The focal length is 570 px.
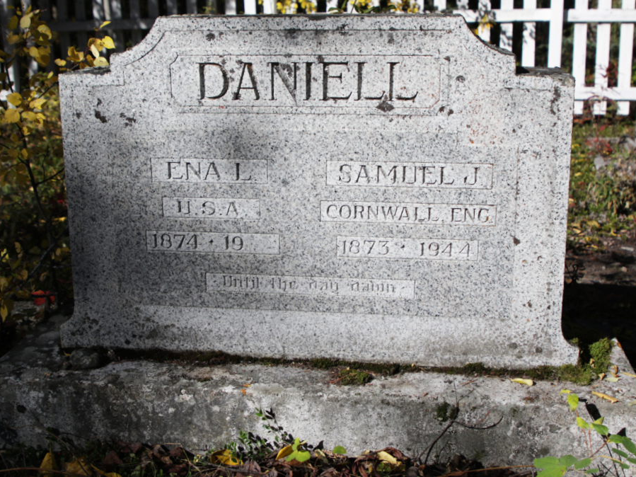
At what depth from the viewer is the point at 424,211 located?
212cm

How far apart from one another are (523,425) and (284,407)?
34.1 inches

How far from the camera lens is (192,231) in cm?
225

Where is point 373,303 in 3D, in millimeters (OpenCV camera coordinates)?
(220, 254, 2222)

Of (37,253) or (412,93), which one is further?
(37,253)

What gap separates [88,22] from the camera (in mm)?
7132

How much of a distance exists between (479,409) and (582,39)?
604 centimetres

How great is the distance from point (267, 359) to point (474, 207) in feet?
3.35

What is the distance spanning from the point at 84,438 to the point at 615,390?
2019 millimetres

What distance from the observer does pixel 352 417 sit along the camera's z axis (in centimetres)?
207

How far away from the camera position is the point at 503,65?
76.8 inches

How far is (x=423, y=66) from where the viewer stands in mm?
1986

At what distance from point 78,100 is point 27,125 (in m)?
0.50

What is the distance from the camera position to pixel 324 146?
2090 millimetres

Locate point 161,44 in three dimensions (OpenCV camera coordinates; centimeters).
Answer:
(-57, -71, 207)

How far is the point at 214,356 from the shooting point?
2.32 m

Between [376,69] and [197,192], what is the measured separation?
820 millimetres

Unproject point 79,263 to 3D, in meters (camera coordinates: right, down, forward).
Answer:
(-0.98, 0.10, 2.33)

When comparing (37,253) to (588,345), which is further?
(37,253)

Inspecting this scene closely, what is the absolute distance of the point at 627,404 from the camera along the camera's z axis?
1977mm
